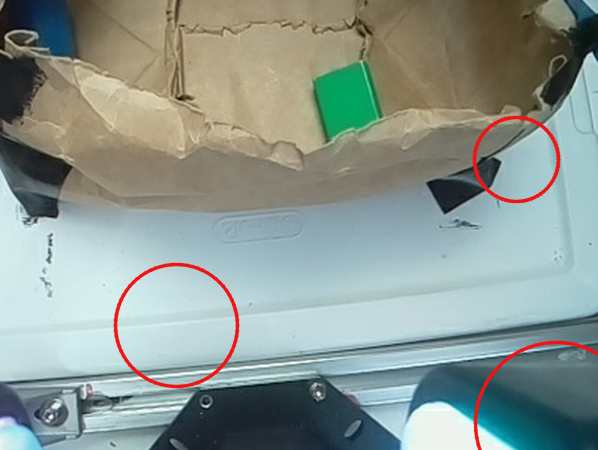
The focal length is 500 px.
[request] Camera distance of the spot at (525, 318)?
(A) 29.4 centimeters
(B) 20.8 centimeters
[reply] A
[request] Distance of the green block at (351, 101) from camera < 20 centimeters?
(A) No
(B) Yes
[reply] A
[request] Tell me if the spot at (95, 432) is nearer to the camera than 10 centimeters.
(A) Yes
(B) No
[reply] B
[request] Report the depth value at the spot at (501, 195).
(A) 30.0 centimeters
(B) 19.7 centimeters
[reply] A
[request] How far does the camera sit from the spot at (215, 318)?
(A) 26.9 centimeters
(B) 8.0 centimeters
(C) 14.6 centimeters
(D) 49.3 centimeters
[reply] A
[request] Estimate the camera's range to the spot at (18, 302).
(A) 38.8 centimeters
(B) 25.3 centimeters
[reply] B
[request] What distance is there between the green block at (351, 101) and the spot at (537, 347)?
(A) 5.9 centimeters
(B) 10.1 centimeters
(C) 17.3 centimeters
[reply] C
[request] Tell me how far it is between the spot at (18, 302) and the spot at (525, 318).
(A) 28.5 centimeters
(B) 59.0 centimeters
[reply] A
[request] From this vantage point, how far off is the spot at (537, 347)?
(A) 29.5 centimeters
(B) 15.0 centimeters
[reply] A
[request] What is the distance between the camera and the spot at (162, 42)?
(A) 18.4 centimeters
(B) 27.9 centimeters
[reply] B
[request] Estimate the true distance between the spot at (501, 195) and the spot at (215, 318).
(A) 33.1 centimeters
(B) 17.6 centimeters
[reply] B
